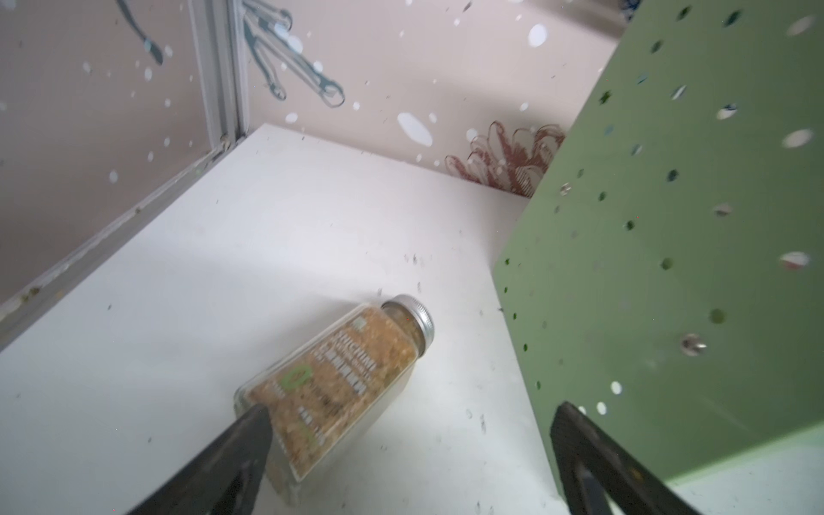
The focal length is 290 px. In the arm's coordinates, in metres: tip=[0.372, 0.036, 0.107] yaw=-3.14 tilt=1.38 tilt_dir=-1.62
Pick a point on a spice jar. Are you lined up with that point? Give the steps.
Spice jar: at (327, 390)
Spot straight below the gripper: (360, 506)
Error right in the image ≈ -0.028 m
Error up in the image ≈ 0.030 m
Image right, in the arm's axes = (cos(yaw), sin(yaw)) = (cos(-3.14), sin(-3.14)) = (-1.000, -0.002)
Image up, in the arm's axes = (-sin(yaw), cos(yaw)) = (0.002, -1.000)
Move = error right × image right + error up × image up = -0.028 × (-1.000, -0.002) + 0.030 × (0.002, -1.000) = (0.028, -0.030) m
New position = tip + move = (0.372, 0.036) + (0.028, -0.030) = (0.400, 0.006) m
Distance to move = √(0.028² + (-0.030)²) = 0.041 m
Lined up (within 0.02 m)? 0.041 ≥ 0.02, so no
